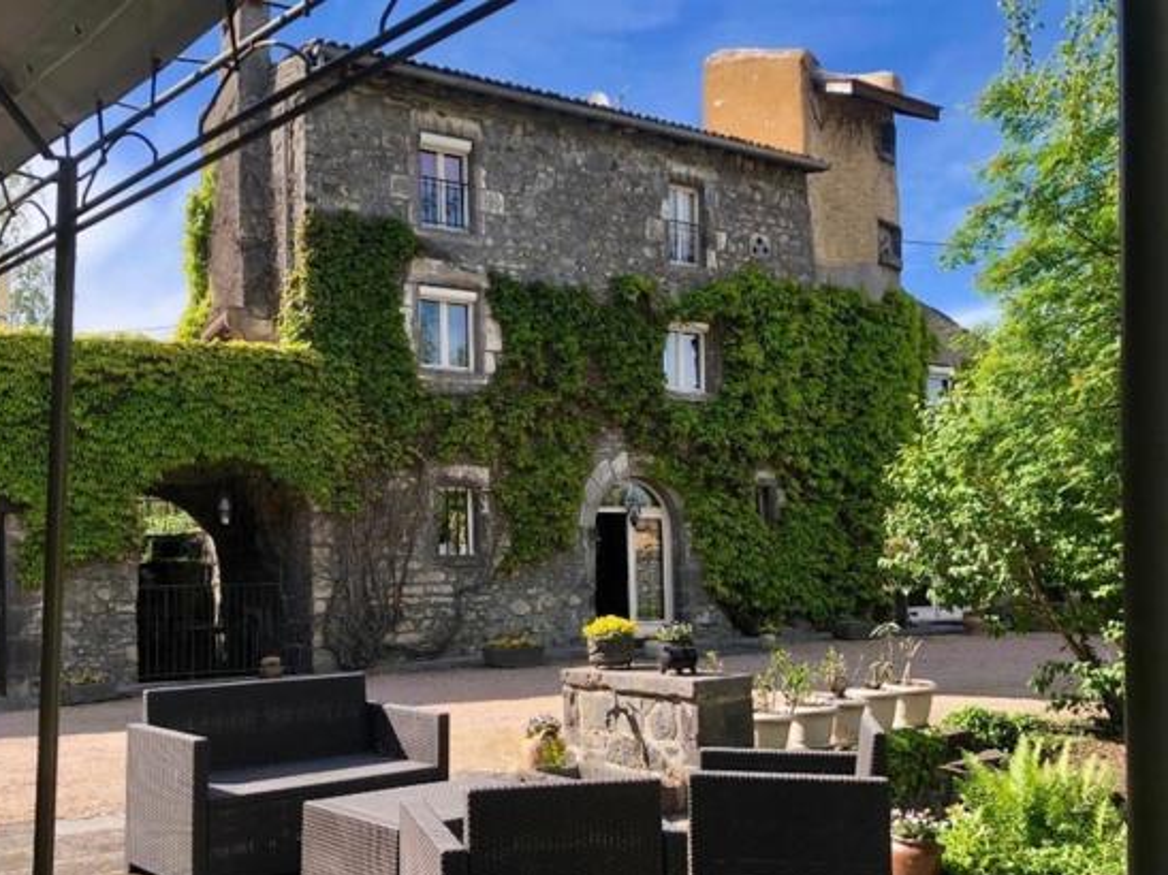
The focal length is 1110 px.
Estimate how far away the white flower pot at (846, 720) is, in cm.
804.7
